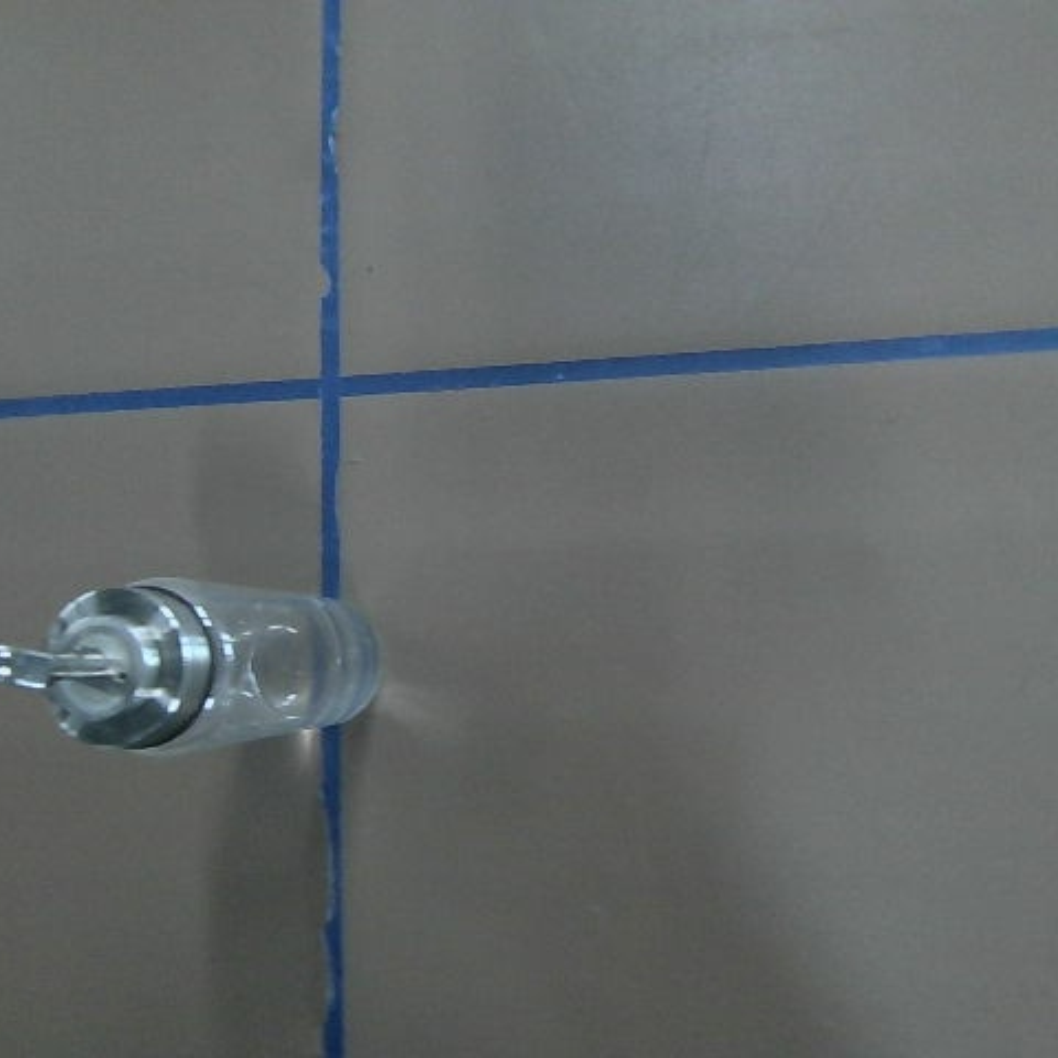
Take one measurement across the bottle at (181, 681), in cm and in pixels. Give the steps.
Real span ≈ 5.7 cm
Opposite edges: (168, 579), (190, 747)
Span in pixels = √((190 - 168)² + (747 - 579)²) = 169 px
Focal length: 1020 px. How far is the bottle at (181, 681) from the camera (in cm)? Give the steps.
Distance = focal length · real span / span in pixels = 1020 · 5.7 / 169 = 34.4 cm
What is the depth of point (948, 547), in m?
0.448
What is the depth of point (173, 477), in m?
0.505
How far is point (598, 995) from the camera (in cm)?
45.2
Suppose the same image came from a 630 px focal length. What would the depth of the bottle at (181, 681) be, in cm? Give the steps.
Distance = focal length · real span / span in pixels = 630 · 5.7 / 169 = 21.2 cm
